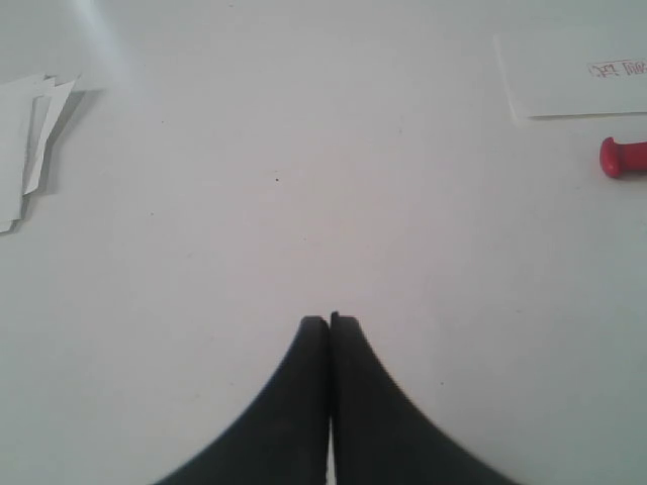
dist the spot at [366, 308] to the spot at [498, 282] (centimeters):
7
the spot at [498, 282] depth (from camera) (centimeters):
24
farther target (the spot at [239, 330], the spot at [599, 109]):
spot at [599, 109]
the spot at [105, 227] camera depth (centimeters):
31
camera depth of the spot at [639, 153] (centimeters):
27
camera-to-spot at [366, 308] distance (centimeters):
24
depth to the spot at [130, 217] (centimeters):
31
